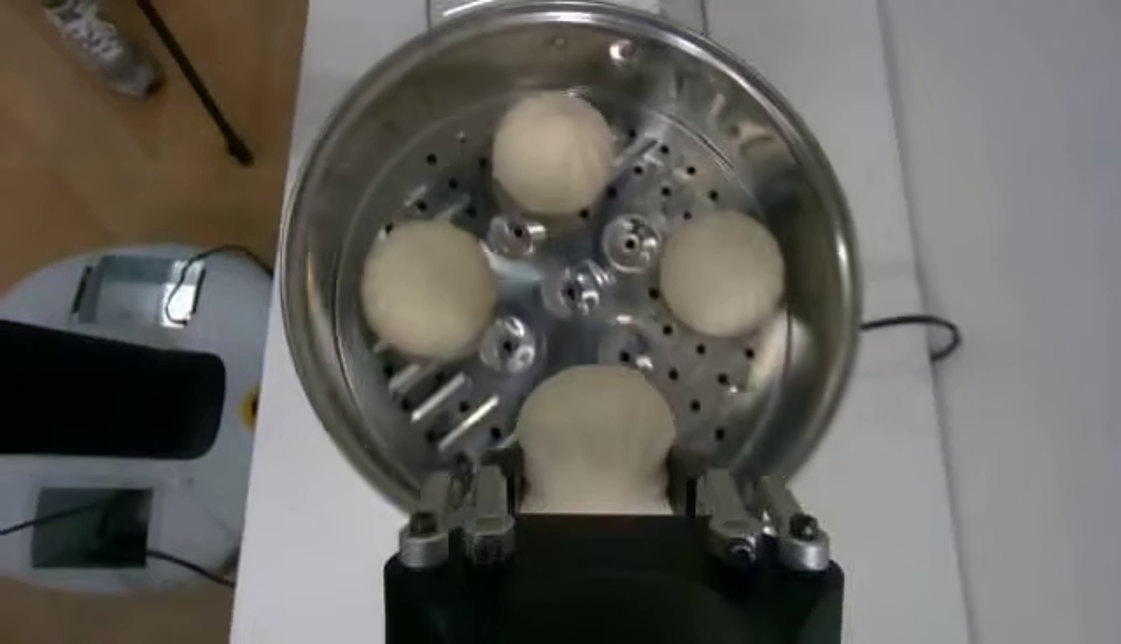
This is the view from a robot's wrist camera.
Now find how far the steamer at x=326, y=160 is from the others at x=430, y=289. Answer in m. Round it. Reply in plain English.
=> 0.08 m
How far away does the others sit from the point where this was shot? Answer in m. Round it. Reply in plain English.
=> 0.31 m or so.
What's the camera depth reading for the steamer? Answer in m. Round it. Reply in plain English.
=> The depth is 0.29 m.
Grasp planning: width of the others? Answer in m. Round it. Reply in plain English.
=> Probably around 0.07 m.
